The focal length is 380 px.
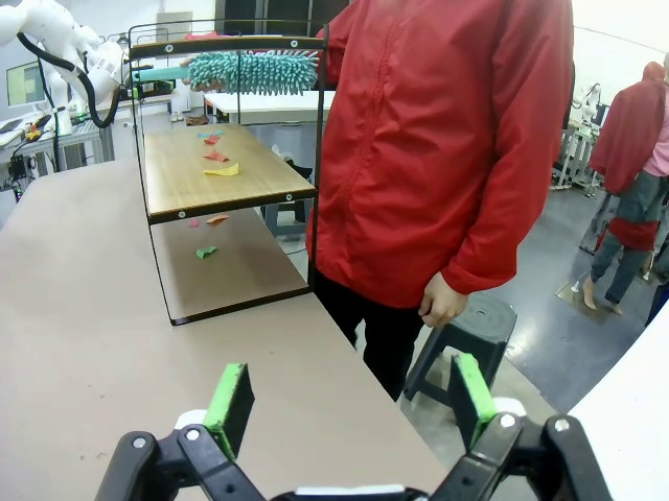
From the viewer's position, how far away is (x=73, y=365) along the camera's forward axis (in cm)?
40.7

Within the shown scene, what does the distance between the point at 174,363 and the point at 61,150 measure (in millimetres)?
1770

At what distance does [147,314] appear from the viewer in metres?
0.501

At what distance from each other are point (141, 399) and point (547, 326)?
1.867 metres

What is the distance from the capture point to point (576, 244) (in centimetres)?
238.8

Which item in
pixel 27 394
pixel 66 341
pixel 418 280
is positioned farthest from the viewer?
pixel 418 280

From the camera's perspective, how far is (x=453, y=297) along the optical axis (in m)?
0.519

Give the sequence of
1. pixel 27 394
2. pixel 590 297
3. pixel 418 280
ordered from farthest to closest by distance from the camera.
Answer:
pixel 590 297 > pixel 418 280 > pixel 27 394

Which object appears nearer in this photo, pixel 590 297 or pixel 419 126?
pixel 419 126

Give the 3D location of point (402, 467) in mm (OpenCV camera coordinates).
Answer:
(69, 190, 314)

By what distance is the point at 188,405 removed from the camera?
0.374 m

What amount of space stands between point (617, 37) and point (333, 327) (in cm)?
439.4

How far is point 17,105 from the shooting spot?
1.523m

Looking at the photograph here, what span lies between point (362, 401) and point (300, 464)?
98 millimetres

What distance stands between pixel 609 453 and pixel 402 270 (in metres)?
0.411

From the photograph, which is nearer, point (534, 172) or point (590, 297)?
point (534, 172)

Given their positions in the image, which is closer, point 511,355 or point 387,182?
point 387,182

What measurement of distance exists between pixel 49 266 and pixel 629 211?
2039mm

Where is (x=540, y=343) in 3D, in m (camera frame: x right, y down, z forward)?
(1.007, 0.386, 1.583)

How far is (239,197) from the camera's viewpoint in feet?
1.424

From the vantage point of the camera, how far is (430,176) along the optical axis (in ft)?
1.606

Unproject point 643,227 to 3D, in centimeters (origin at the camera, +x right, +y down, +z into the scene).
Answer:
(142.4, -16.0, 129.1)

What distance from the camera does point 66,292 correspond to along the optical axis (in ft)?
1.777
